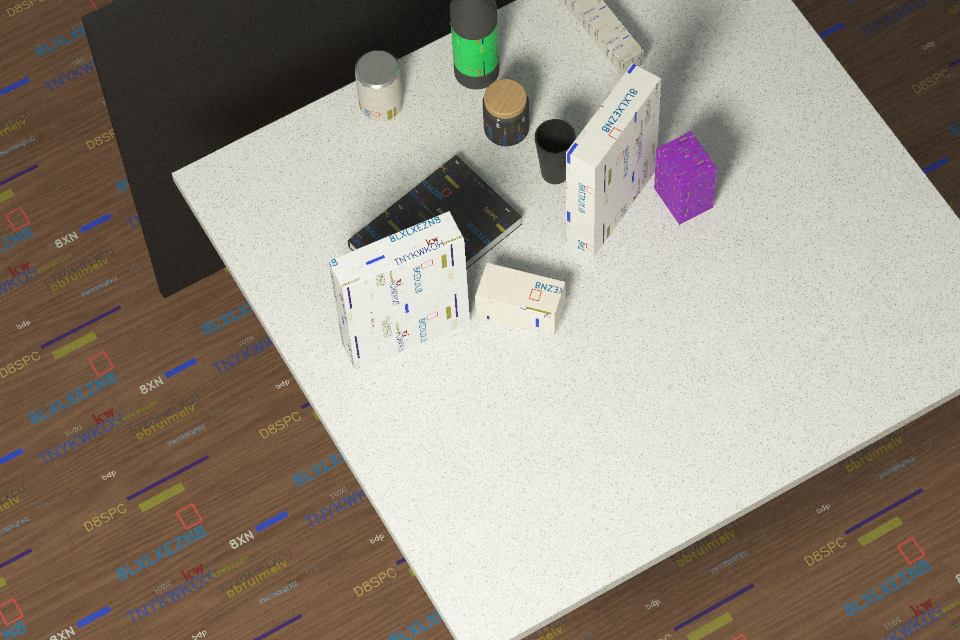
In terms of distance to the camera, between point (887, 612) and the box at (685, 177) the larger belongs to point (887, 612).
Seen from the camera, the jar at (506, 112) lies at a depth of 4.40 m.
Point (375, 320) has a depth from the camera of 4.20 m.
The jar at (506, 112) lies at a distance from the box at (685, 177) of about 0.32 m.
From point (460, 305) to point (544, 571) it is 0.45 m.
Point (544, 571) appears at a camera distance of 4.15 m.
